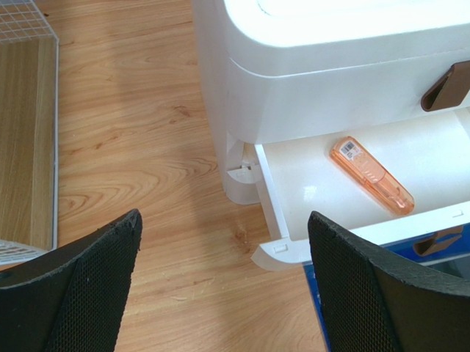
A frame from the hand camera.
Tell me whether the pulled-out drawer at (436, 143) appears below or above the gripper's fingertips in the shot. Above.
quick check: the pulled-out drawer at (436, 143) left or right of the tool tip Right.
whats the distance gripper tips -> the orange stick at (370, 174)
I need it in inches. 7.1 inches.
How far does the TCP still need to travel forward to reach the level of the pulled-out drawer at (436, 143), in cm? 14.0 centimeters.
